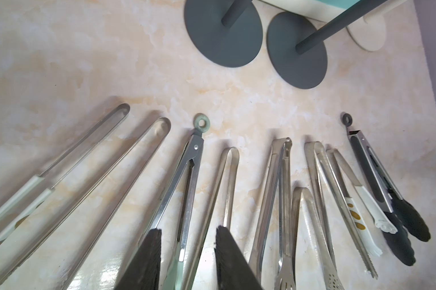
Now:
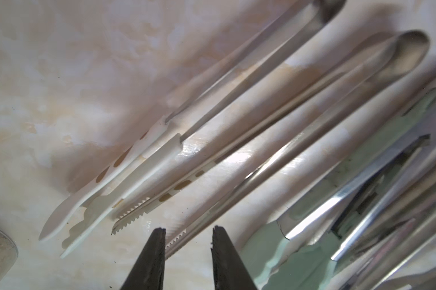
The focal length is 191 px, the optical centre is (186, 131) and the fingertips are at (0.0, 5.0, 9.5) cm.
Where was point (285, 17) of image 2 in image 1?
[108, 116]
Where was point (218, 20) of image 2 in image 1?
[77, 120]
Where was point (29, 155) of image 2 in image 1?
out of view
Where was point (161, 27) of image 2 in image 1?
[42, 125]
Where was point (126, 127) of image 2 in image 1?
[7, 190]
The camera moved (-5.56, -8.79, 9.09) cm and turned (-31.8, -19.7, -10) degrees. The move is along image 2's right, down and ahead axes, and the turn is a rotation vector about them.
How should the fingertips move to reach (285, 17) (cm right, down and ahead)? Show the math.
In image 1: (108, 116)
Lens distortion: small
With the camera's turn undone = (108, 116) rotated by (31.8, 19.7, 10) degrees = (184, -14)
Disparity in x = 184 - 285 = -101 px
Pixels from centre = 184 - 186 = -2 px
Depth = (focal length · move right - pixels from centre · move ahead) / disparity = (191 · (-5.56) - (-2) · 9.09) / (-101) = (-1061.96 - (-18.18)) / (-101) = -1043.78 / (-101) = 10.3 cm
Right of the camera ≈ 5.4 cm
Down from the camera ≈ -5.8 cm
From the fingertips = (right, down, depth) - fingertips = (5.4, -5.8, 10.3) - (0.0, 5.0, 9.5) = (5.4, -10.8, 0.8) cm
Between the fingers? no
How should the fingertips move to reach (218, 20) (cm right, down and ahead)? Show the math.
In image 1: (77, 120)
Lens distortion: small
With the camera's turn undone = (77, 120) rotated by (31.8, 19.7, 10) degrees = (153, -10)
Disparity in x = 153 - 218 = -65 px
Pixels from centre = 153 - 186 = -33 px
Depth = (focal length · move right - pixels from centre · move ahead) / disparity = (191 · (-5.56) - (-33) · 9.09) / (-65) = (-1061.96 - (-299.97)) / (-65) = -761.99 / (-65) = 11.7 cm
Right of the camera ≈ 2.0 cm
Down from the camera ≈ -6.4 cm
From the fingertips = (right, down, depth) - fingertips = (2.0, -6.4, 11.7) - (0.0, 5.0, 9.5) = (2.0, -11.4, 2.2) cm
Between the fingers? no
